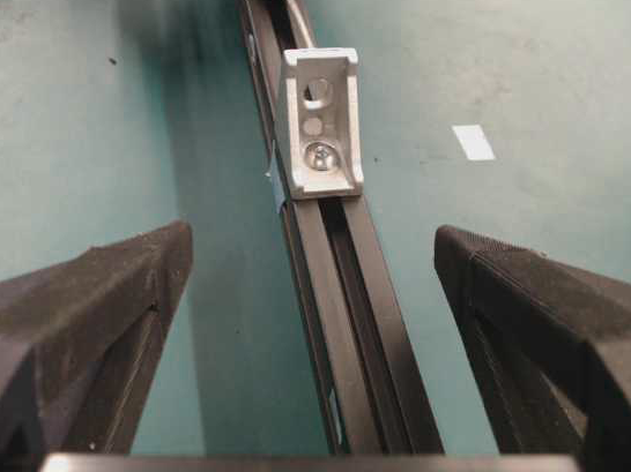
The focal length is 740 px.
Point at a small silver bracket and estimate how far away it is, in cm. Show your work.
Pixel: (317, 132)
Edges: (315, 49), (321, 197)
Apparent span = √((321 - 315)² + (197 - 49)²) = 148 px
True span ≈ 3.7 cm
Distance = focal length × true span / apparent span = 740 × 3.7 / 148 = 18.5 cm
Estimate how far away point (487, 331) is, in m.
0.14
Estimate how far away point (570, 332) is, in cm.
10.1
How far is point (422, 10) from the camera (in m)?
0.32
